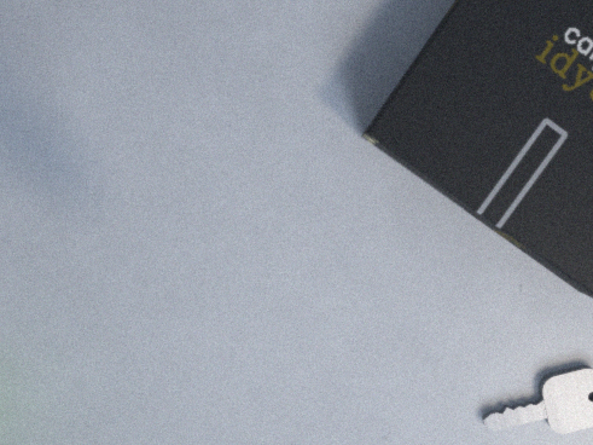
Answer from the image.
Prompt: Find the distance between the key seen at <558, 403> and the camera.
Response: 19.4 cm.

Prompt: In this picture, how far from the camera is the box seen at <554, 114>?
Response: 16.6 cm.

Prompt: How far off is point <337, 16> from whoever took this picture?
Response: 18.6 cm.

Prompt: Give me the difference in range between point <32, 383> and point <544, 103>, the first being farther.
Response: 3.8 cm.

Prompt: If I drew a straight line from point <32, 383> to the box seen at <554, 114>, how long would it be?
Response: 20.2 cm.

